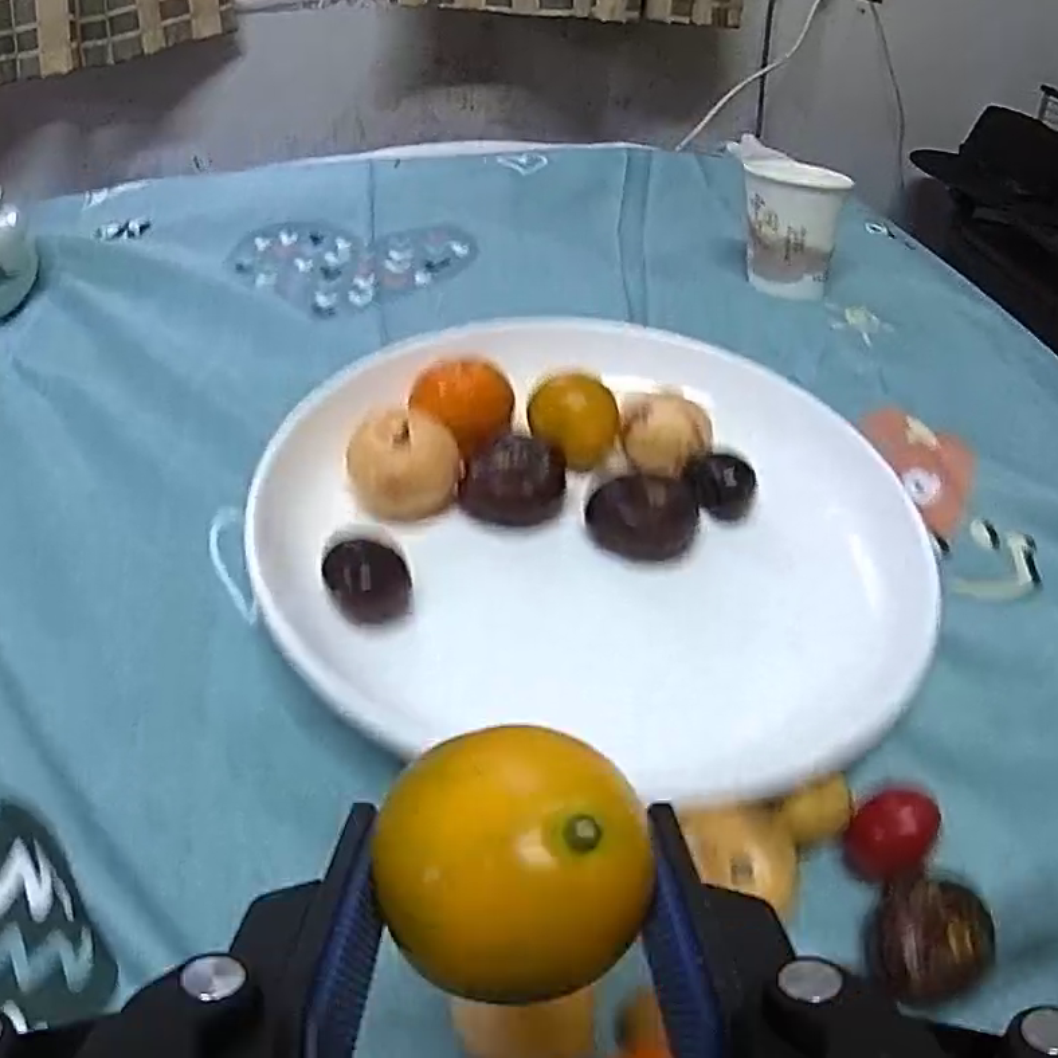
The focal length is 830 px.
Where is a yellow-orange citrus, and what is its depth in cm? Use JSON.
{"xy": [510, 862], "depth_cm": 9.1}
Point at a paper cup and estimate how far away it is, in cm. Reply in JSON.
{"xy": [792, 228], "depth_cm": 45.2}
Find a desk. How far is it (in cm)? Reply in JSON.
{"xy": [77, 592], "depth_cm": 29.3}
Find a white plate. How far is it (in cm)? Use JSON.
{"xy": [641, 647], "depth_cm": 28.4}
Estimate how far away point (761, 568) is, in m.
0.312
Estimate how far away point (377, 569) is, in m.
0.271
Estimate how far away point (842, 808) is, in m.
0.228
